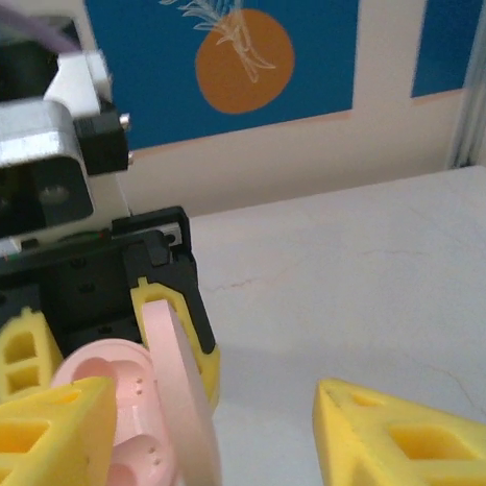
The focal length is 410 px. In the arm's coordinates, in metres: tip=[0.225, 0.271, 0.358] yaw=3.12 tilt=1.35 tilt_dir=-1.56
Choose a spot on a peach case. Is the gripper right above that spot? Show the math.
Peach case: at (154, 448)
Where the gripper would land: (222, 428)
Error right in the image ≈ -0.024 m
Error up in the image ≈ 0.008 m (as if seen from straight overhead; perspective puts the point's pixel below the landing spot)
Image right, in the arm's axes = (cos(yaw), sin(yaw)) = (cos(3.12), sin(3.12)) = (-1.000, 0.022)
Image up, in the arm's axes = (-sin(yaw), cos(yaw)) = (-0.022, -1.000)
Move = error right × image right + error up × image up = -0.024 × (-1.000, 0.022) + 0.008 × (-0.022, -1.000) = (0.024, -0.009) m
New position = tip + move = (0.225, 0.271) + (0.024, -0.009) = (0.249, 0.262) m
Length of the move = √(0.024² + (-0.009)²) = 0.026 m
Lined up (within 0.02 m)? 0.026 ≥ 0.02, so no
